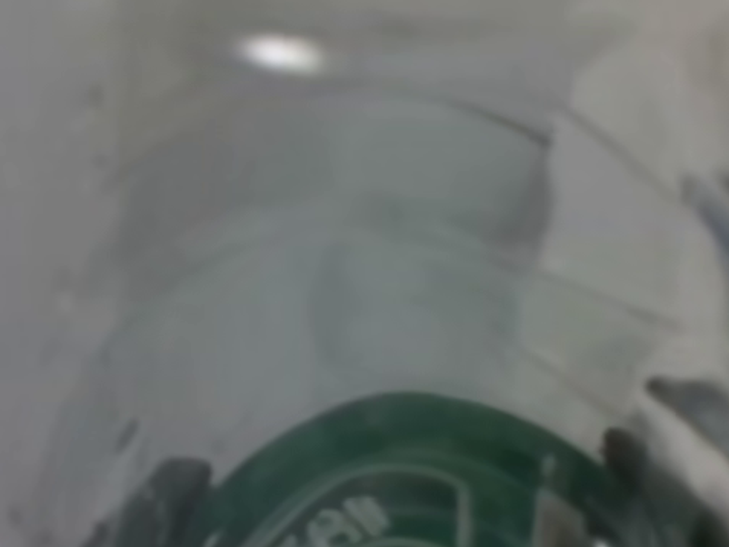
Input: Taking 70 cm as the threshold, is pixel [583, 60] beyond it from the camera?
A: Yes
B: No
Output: B
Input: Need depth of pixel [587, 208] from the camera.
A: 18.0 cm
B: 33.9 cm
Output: B
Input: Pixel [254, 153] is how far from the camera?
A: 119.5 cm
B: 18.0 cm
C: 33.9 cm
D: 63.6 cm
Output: C
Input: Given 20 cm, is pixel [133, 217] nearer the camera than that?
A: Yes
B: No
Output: B
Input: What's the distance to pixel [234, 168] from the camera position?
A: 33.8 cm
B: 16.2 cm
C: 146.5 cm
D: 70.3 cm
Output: A
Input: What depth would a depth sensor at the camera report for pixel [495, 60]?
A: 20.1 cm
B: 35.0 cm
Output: B
